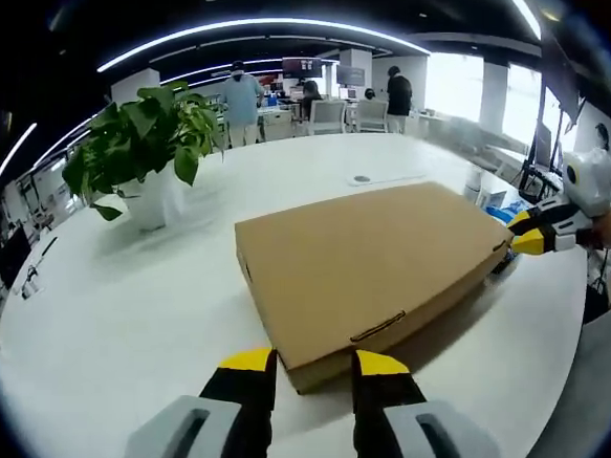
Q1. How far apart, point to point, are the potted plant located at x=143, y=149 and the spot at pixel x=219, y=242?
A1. 21.5cm

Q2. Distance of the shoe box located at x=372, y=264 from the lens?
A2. 15.7cm

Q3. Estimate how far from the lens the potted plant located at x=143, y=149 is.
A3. 27.7cm

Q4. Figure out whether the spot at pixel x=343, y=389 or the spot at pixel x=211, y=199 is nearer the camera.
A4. the spot at pixel x=343, y=389

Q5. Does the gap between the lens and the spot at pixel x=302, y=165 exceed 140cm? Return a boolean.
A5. false

